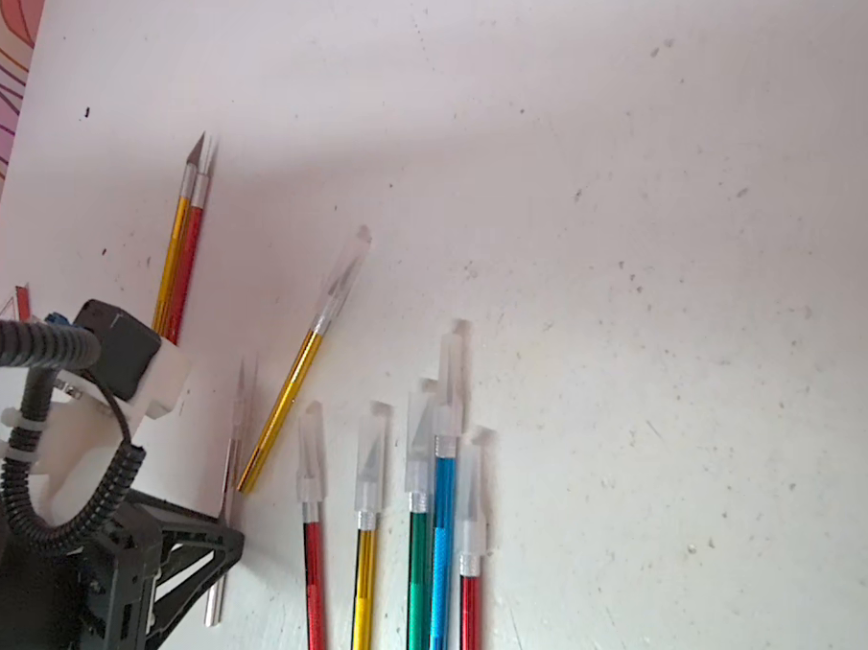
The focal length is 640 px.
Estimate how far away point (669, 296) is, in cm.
23.0
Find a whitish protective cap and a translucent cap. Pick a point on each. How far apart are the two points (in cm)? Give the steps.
Whitish protective cap: pixel (316, 417), depth ≈ 33.3 cm
Translucent cap: pixel (340, 277), depth ≈ 33.6 cm
Offset across the image ≈ 6.9 cm
Depth offset = 33.6 - 33.3 = 0.3 cm
Straight-line distance = √(offset across the image² + depth offset²) = √(6.9² + 0.3²) = 6.9 cm
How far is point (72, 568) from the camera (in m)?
0.268
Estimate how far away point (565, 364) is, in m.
0.252
